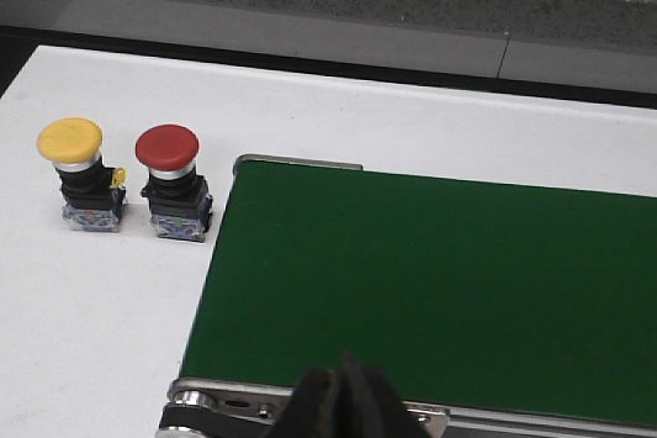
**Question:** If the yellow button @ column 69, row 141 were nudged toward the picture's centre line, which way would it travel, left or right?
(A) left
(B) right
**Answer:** (B) right

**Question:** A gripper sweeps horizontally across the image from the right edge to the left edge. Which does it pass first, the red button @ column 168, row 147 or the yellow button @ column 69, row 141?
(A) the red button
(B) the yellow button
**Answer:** (A) the red button

